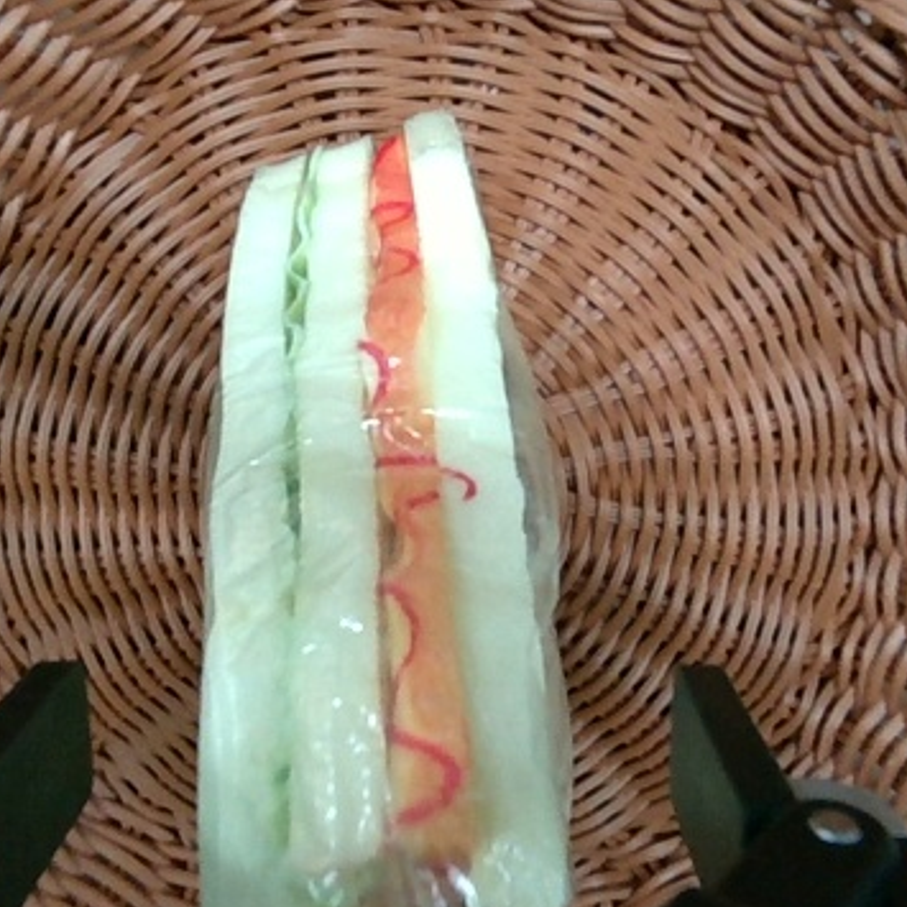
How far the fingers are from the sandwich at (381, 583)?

3.2 centimetres

